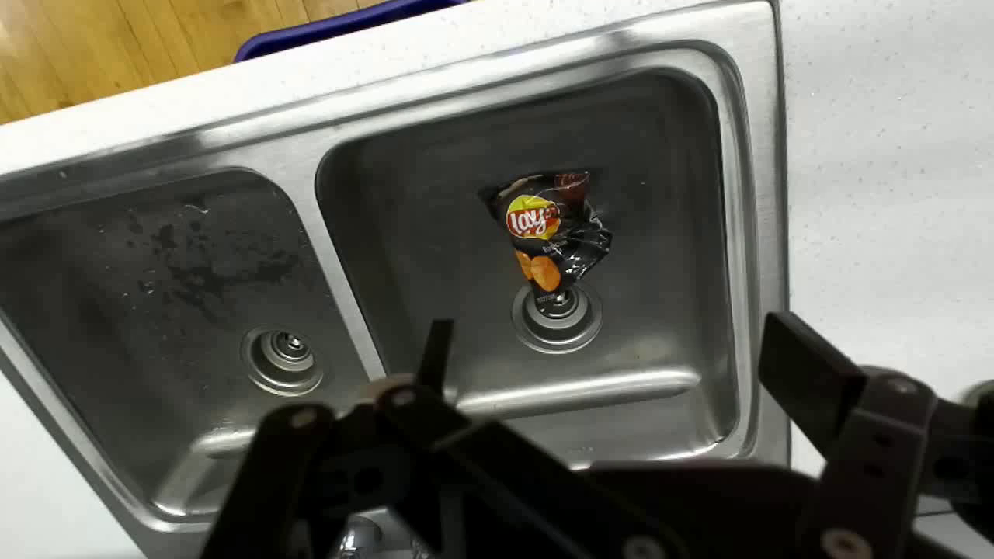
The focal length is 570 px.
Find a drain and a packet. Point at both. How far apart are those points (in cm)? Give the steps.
Drain: pixel (557, 328), depth ≈ 73.1 cm
Packet: pixel (543, 210), depth ≈ 60.7 cm
Gap across the image ≈ 14.1 cm
Depth gap = 73.1 - 60.7 = 12.4 cm
Straight-line distance = √(gap across the image² + depth gap²) = √(14.1² + 12.4²) = 18.8 cm
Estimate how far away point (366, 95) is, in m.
0.47
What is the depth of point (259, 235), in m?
0.68
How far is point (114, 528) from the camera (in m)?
0.75
